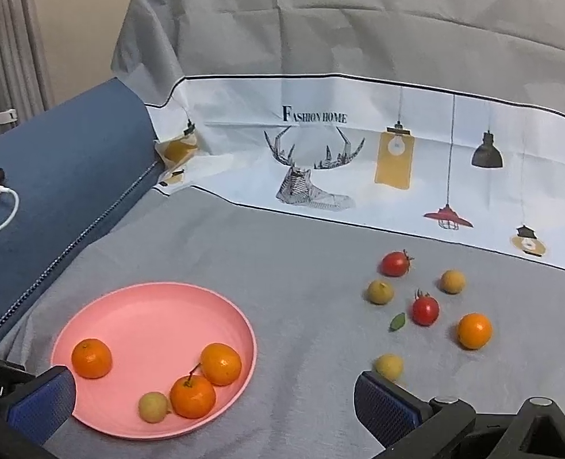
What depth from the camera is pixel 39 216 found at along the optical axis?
1.433 feet

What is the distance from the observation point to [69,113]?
0.597m

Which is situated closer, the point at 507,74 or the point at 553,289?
the point at 553,289

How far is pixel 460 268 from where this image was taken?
543mm

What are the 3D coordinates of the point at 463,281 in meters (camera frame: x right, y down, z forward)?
(0.225, 0.059, 0.496)

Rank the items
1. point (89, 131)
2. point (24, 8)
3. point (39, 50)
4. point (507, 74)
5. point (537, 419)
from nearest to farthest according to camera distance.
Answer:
point (537, 419) → point (89, 131) → point (507, 74) → point (24, 8) → point (39, 50)

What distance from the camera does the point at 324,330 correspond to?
17.60 inches

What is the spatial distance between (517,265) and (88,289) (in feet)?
1.864

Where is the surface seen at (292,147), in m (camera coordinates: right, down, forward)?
(0.019, -0.146, 0.765)

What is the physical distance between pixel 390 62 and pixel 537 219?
35.7 cm

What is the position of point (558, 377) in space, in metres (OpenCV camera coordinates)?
(0.310, 0.148, 0.381)

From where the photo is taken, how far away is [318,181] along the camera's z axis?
2.341ft

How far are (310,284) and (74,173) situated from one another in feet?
1.088

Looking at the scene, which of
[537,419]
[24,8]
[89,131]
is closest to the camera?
[537,419]

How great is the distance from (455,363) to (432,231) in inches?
9.80

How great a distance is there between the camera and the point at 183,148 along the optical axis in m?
0.754

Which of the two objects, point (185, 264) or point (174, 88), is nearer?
point (185, 264)

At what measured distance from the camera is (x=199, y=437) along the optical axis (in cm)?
32.6

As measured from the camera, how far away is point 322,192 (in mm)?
695

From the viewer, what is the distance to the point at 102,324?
16.49 inches

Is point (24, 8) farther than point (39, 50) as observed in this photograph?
No

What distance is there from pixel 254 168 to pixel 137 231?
0.263m

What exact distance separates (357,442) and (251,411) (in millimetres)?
98
